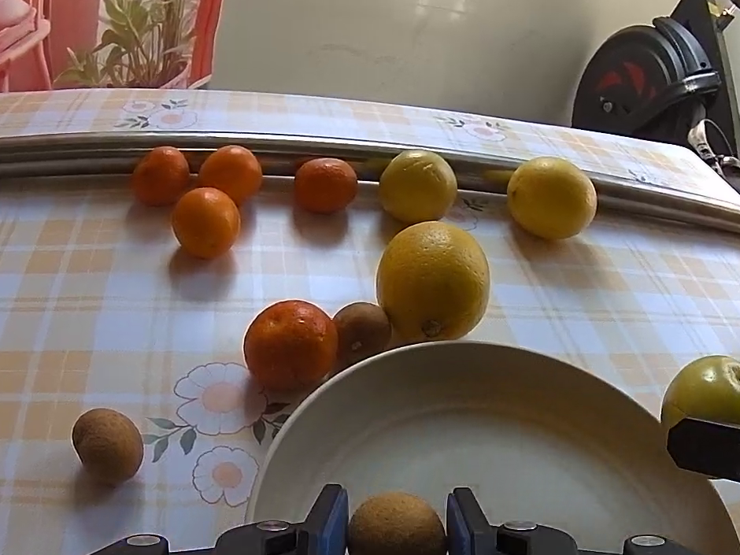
Relative to the small brown fruit @ x=397, y=544, how far left/right, up/down and forward/back is the cream plate @ x=542, y=438, using the camera's directions? Give it in cm. Count right and down and forward as positive.
6.5, -0.9, 12.1
Horizontally in the photo, is the path from the cream plate @ x=542, y=438 to the tangerine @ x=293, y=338 to the right or to the left?
left
When the tangerine is moved over to the small brown fruit @ x=397, y=544, does it end up farther from the camera or closer to it?
closer
The small brown fruit @ x=397, y=544 doesn't move. Which direction in the frame, up or down, does the tangerine have to travel to reach it?
down
